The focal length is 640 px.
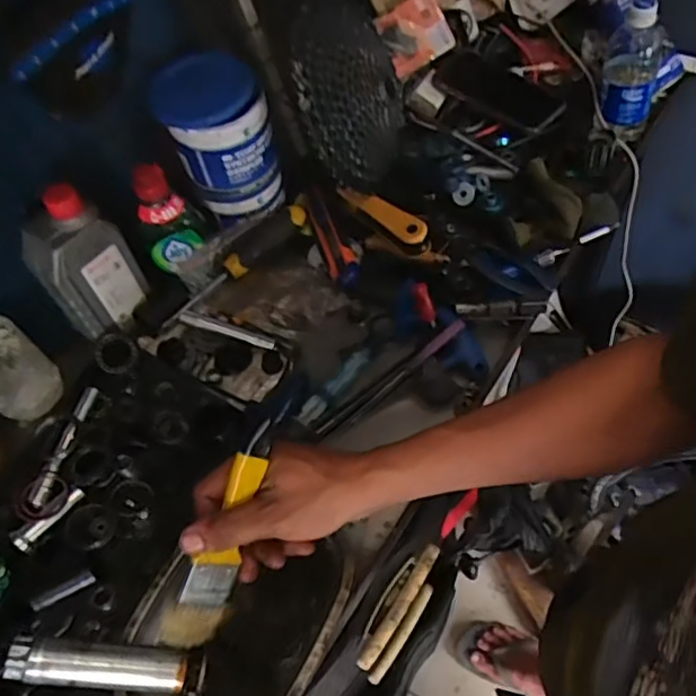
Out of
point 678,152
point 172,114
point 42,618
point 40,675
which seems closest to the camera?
point 40,675

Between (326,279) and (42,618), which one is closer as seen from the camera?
(42,618)

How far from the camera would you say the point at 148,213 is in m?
0.659

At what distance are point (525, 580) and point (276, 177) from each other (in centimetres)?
98.3

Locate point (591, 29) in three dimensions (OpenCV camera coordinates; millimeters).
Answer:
(311, -403, 820)

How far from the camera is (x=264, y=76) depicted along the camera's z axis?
694mm

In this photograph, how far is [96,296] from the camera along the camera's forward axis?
2.156 ft

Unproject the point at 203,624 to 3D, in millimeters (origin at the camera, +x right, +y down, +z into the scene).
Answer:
(-102, 197, 454)

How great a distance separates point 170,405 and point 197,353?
0.065 m

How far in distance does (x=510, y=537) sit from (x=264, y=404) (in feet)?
1.752

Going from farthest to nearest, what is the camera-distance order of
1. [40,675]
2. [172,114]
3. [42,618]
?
[172,114] → [42,618] → [40,675]

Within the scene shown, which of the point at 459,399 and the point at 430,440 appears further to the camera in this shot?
the point at 459,399

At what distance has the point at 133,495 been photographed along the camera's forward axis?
62.2cm

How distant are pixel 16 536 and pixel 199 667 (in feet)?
0.778

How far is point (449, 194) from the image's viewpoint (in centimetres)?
69.4

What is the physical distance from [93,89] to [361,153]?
252 mm

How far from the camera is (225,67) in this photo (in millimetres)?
646

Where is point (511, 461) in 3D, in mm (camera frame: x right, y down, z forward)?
(113, 78, 429)

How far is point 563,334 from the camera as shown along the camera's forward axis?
1272 mm

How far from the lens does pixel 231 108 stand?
24.60 inches

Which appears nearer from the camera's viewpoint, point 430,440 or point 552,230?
point 430,440

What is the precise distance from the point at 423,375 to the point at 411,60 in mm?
432

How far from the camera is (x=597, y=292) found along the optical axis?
1220 millimetres
